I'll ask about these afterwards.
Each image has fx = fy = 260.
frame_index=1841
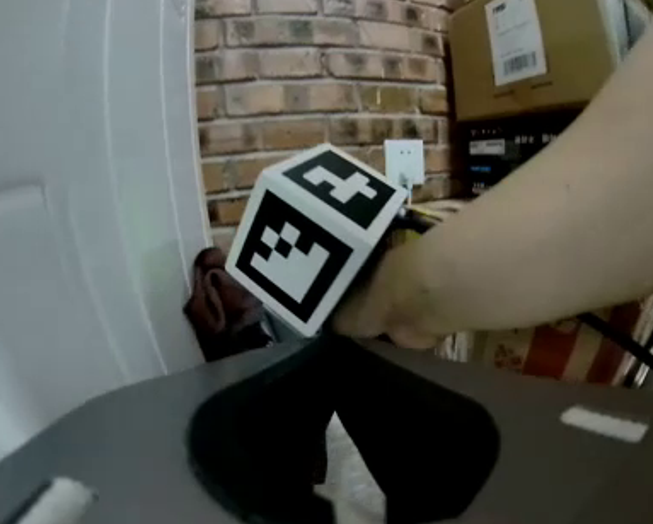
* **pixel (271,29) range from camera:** 32.3 centimetres.
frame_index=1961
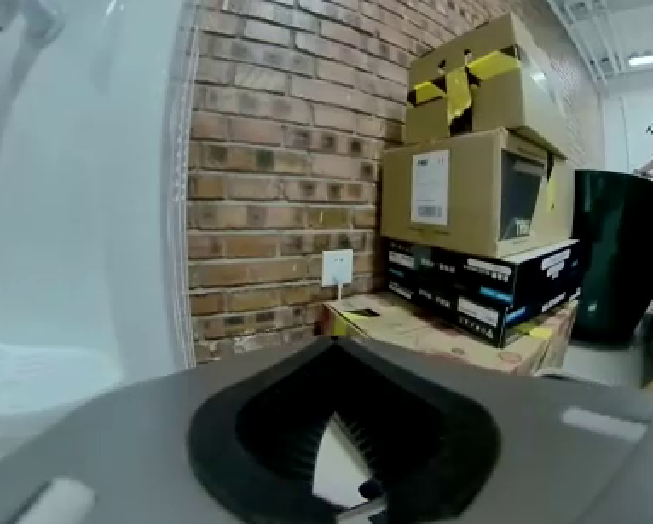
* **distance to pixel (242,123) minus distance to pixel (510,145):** 10.7 centimetres.
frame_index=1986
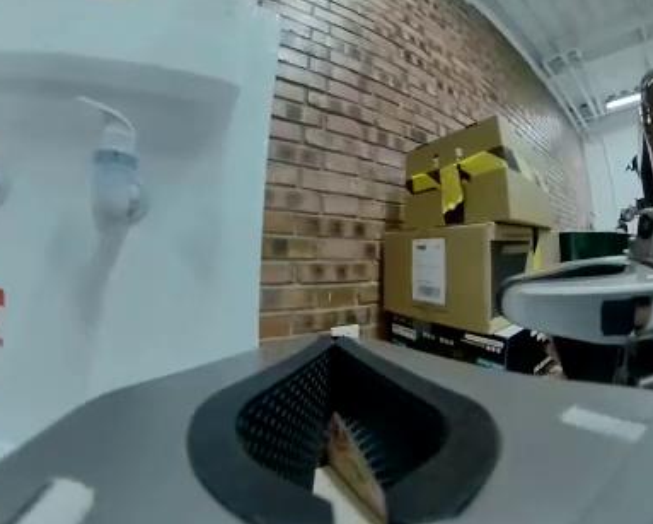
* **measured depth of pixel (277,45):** 16.2 centimetres.
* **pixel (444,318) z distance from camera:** 56.1 centimetres.
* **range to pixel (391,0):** 75.7 centimetres.
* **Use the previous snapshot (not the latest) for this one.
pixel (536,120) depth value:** 33.9 centimetres.
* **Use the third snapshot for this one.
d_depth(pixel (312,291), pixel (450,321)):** 11.4 centimetres.
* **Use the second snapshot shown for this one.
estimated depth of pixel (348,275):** 67.4 centimetres.
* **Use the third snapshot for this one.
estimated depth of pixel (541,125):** 160.7 centimetres.
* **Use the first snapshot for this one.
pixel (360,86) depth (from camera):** 39.4 centimetres.
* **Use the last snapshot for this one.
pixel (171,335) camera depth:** 16.8 centimetres.
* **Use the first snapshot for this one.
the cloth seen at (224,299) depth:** 22.1 centimetres.
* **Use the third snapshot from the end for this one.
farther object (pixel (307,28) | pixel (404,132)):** Pixel (404,132).
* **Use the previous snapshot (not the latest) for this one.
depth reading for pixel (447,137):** 44.8 centimetres.
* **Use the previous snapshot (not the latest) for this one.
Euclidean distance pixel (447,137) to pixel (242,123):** 42.7 centimetres.
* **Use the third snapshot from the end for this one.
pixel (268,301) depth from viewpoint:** 14.4 centimetres.
